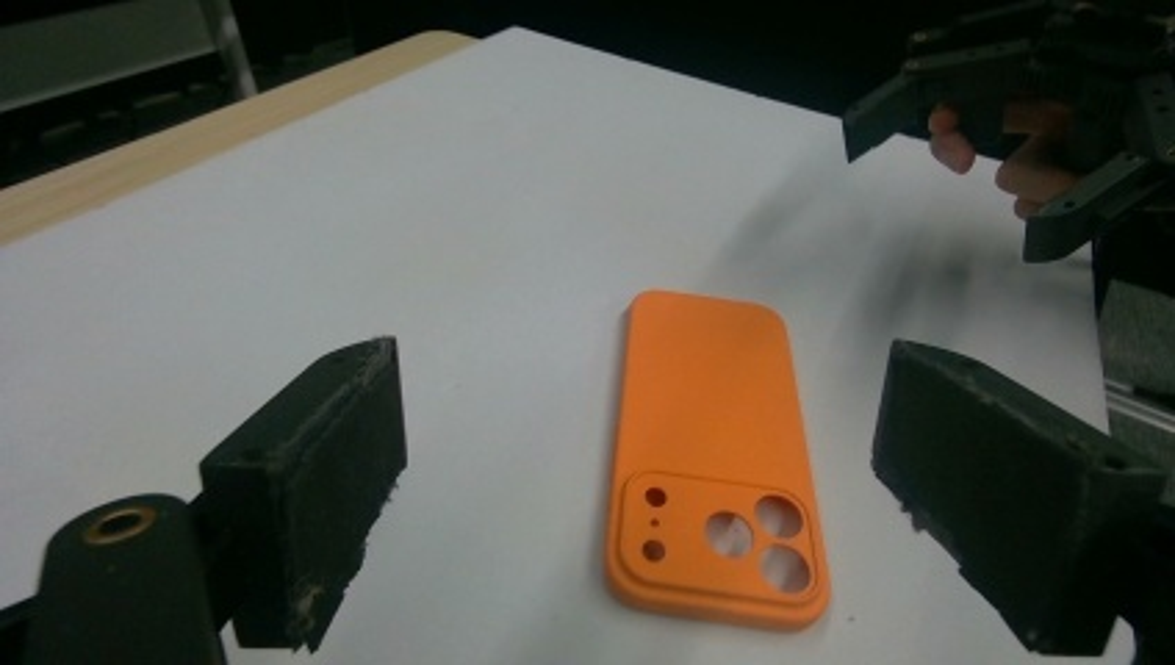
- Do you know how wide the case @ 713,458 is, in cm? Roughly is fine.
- approx. 7 centimeters
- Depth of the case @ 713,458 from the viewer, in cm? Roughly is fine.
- approx. 23 centimeters
